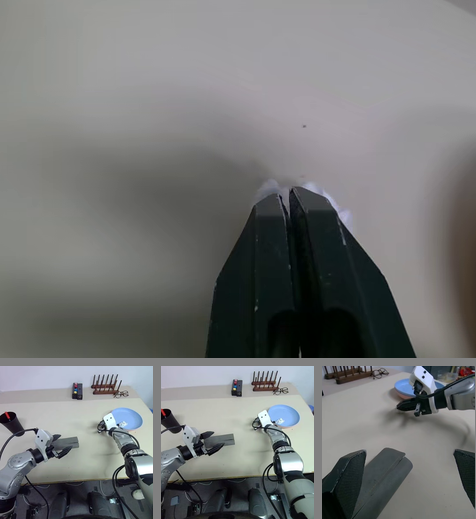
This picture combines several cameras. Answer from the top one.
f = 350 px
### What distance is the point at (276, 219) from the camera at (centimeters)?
About 7.4 centimeters

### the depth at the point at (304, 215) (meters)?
About 0.074 meters

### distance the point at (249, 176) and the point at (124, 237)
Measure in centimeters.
About 4.6 centimeters

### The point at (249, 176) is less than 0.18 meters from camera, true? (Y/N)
Y

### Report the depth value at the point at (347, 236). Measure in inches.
About 2.7 inches

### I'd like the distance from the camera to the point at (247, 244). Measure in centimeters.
About 7.0 centimeters

